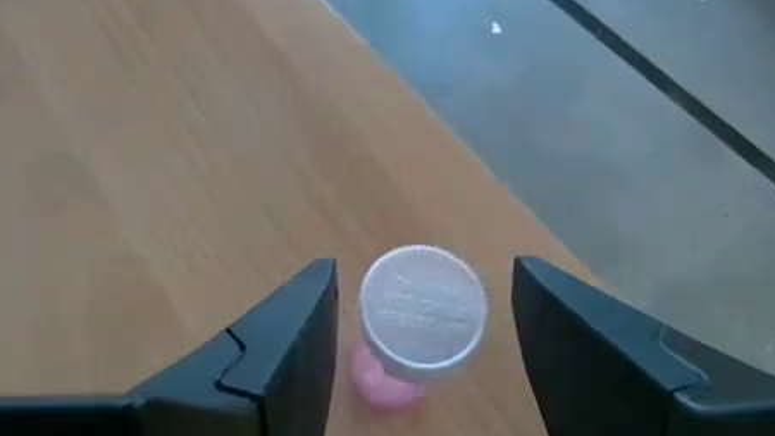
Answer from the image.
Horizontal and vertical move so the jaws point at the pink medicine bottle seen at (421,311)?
left 0.3 centimeters / down 0.8 centimeters

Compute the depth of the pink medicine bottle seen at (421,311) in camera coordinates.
about 11.2 centimeters

